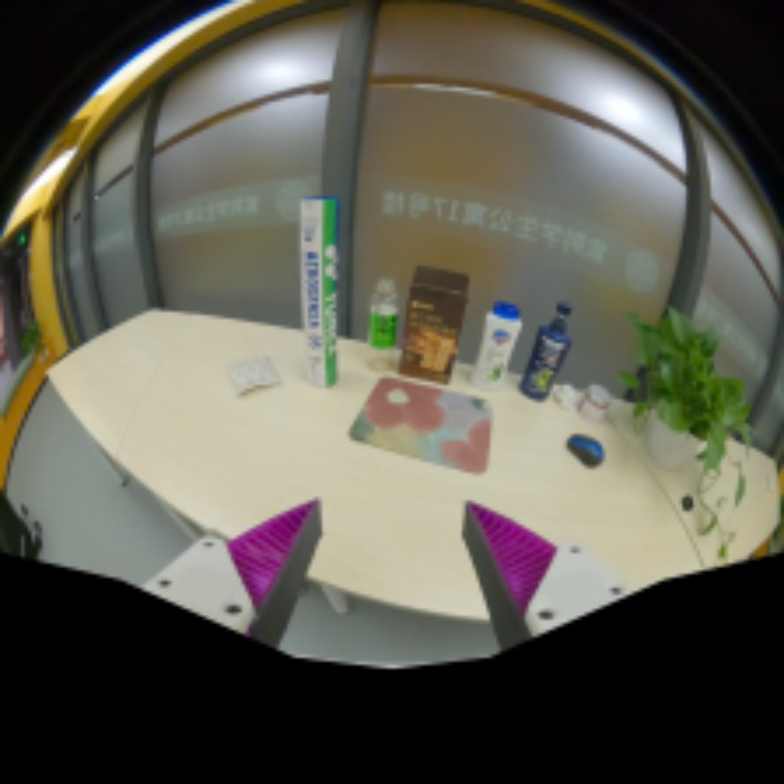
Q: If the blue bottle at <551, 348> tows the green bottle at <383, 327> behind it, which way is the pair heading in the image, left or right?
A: right
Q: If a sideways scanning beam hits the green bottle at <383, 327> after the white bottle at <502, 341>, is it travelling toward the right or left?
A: left
